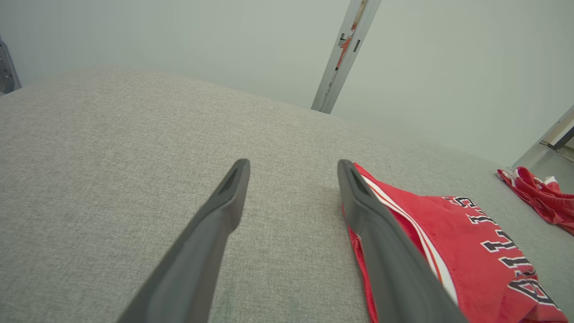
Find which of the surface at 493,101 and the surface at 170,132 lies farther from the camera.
surface at 493,101

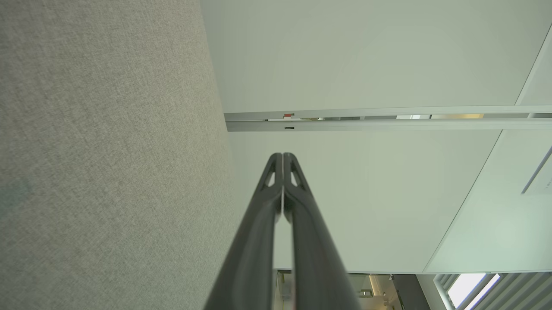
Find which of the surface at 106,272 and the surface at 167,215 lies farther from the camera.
surface at 167,215

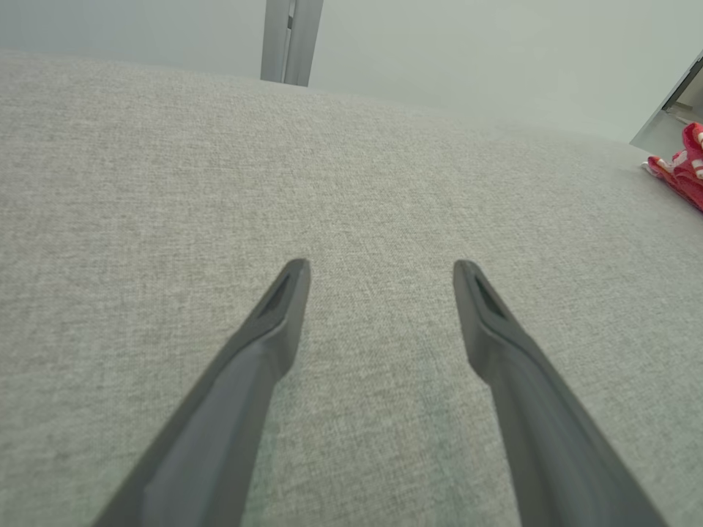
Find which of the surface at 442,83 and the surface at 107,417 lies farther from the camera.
surface at 442,83

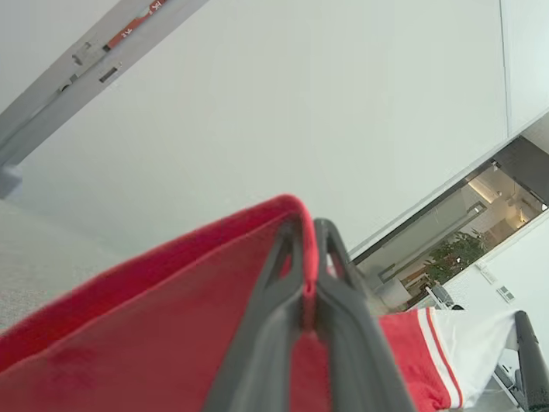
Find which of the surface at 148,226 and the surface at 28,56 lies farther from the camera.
surface at 148,226

